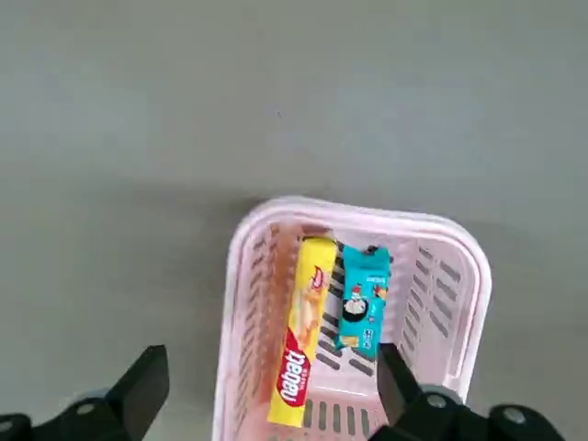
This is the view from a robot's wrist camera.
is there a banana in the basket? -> no, there's no banana in it.
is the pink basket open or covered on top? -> open on top
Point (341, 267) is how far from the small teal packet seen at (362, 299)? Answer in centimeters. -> 5.0 cm
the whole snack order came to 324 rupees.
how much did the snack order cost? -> it cost 324 rupees.
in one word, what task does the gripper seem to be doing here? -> picking
